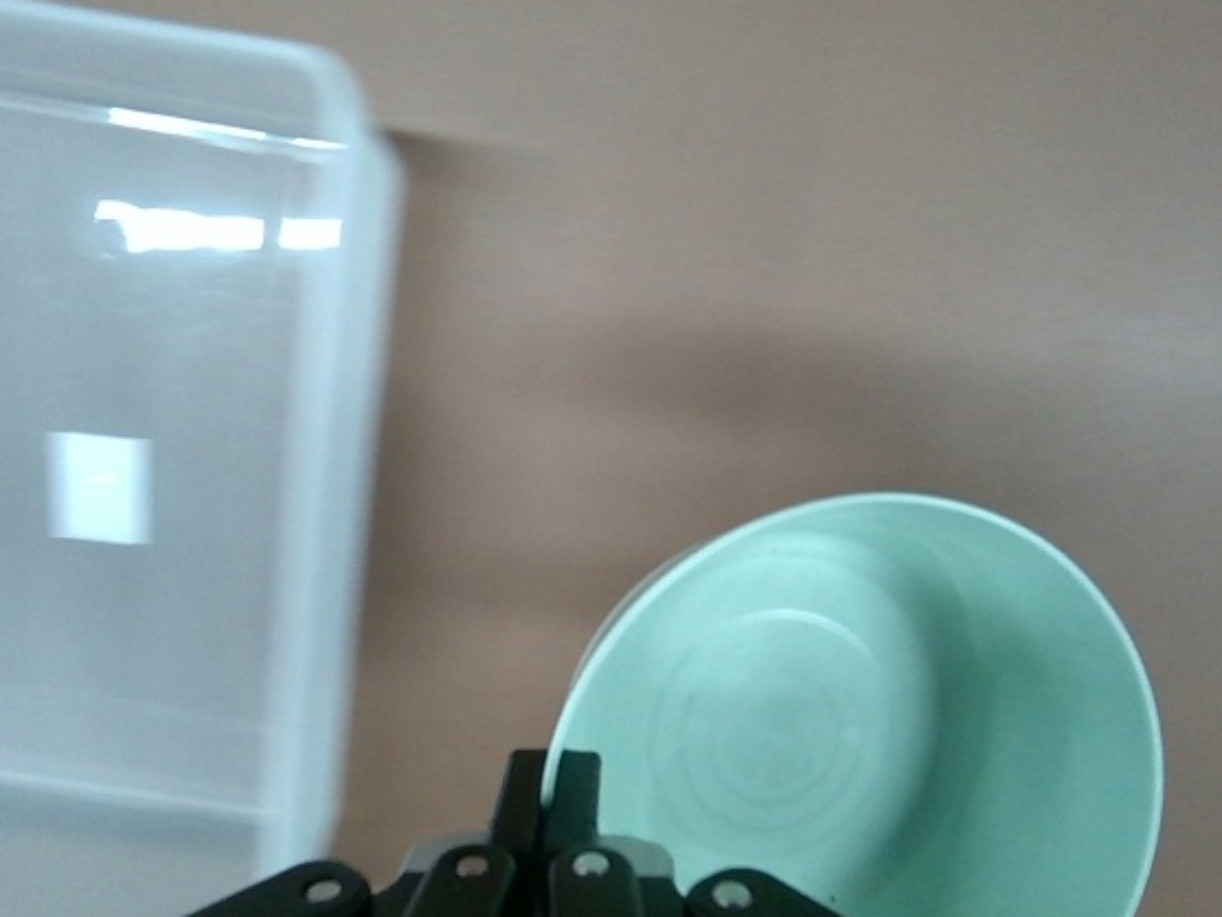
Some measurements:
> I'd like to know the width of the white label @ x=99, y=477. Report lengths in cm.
4.3
